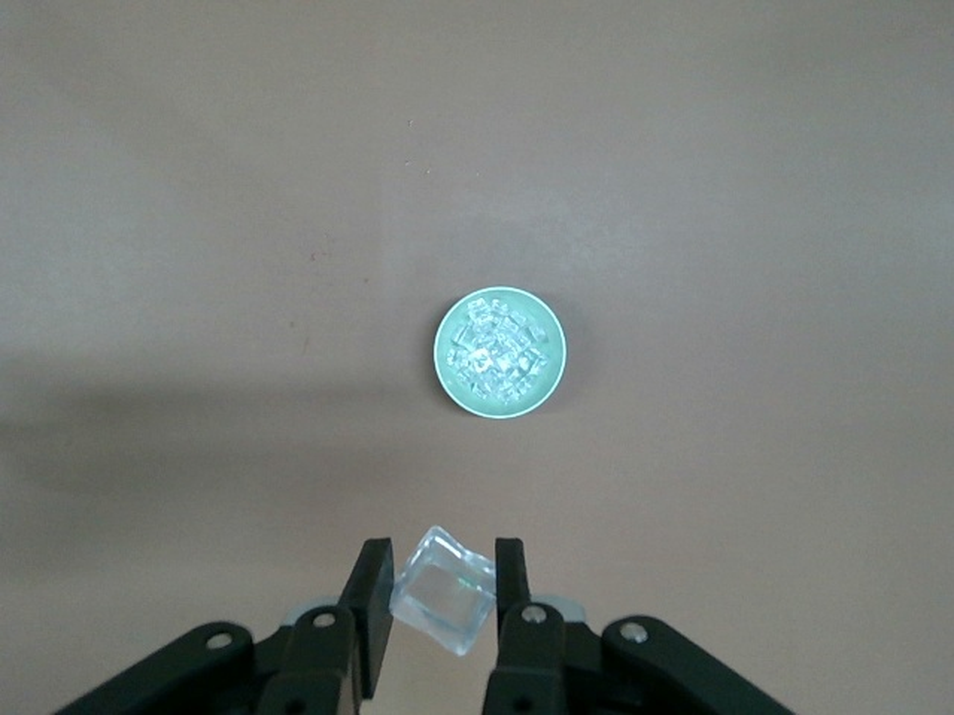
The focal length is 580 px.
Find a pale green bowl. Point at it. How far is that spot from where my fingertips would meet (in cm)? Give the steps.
Where the fingertips would meet: at (442, 569), depth ≈ 16.4 cm
Pale green bowl: at (522, 301), depth ≈ 60.1 cm
Forward = object depth − fingertip depth = 60.1 − 16.4 = 43.7 cm
Right of the fingertips ≈ 5.5 cm
Down from the fingertips ≈ -12.0 cm
Distance = √(forward² + right² + down²) = √(43.7² + 5.5² + (-12.0)²) = 45.7 cm
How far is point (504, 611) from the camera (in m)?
0.120
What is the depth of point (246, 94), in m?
0.596
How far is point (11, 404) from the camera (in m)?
0.621
